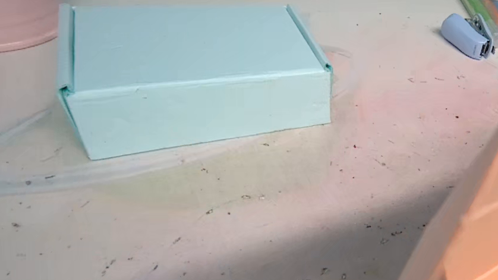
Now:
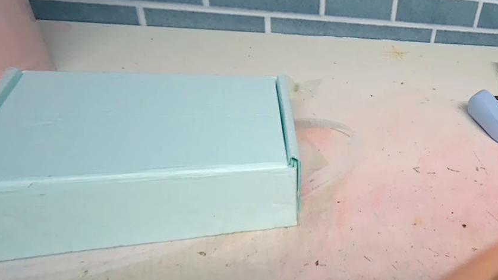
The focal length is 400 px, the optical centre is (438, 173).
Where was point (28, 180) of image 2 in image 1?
[135, 86]
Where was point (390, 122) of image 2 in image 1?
[379, 46]
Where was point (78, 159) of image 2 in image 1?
[163, 71]
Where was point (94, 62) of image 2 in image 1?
[99, 4]
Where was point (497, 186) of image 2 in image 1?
[475, 89]
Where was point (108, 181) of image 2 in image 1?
[195, 86]
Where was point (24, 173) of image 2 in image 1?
[129, 81]
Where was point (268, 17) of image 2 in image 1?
out of view
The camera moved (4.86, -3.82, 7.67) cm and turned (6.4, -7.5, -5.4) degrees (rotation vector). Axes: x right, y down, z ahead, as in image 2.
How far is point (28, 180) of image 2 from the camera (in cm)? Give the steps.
In image 1: (135, 86)
Lens distortion: small
Corrected for the turn = (135, 86) rotated by (-6.4, 7.5, 5.4) degrees = (222, 114)
Shift in x = 222 - 28 = 194 px
Pixels from centre = 222 - 438 = -216 px
Depth = (focal length * move right - pixels from centre * move ahead) / shift = (400 * 4.86 - (-216) * 7.67) / 194 = (1944 - (-1656.72)) / 194 = 3600.72 / 194 = 18.6 cm
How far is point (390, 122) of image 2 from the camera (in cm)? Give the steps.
In image 1: (379, 46)
Lens distortion: small, but non-square pixels can throw off triangulation
Depth by eye ~ 36.6 cm
